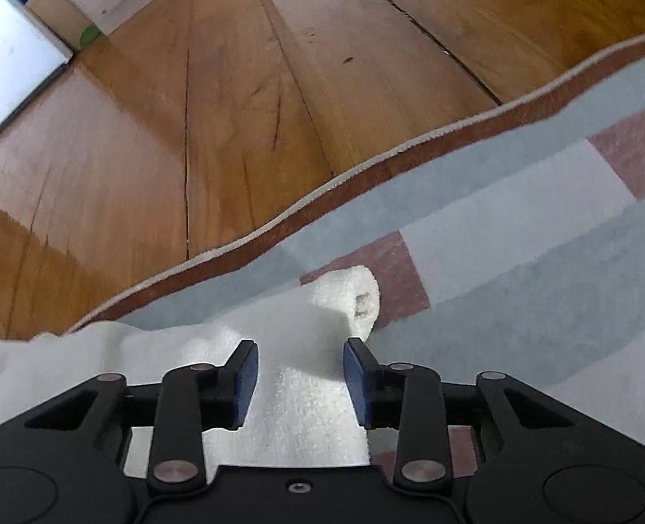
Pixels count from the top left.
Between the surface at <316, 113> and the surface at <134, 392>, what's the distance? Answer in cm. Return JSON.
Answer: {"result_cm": 29.6}
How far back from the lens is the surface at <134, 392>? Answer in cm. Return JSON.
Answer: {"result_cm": 8.8}
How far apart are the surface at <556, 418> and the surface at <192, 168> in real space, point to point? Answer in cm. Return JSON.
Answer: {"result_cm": 37.5}
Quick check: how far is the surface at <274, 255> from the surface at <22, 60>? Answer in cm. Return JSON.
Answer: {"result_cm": 134.1}
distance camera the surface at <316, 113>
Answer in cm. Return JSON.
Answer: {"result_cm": 33.7}
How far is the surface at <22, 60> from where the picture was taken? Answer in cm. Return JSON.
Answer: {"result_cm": 98.3}
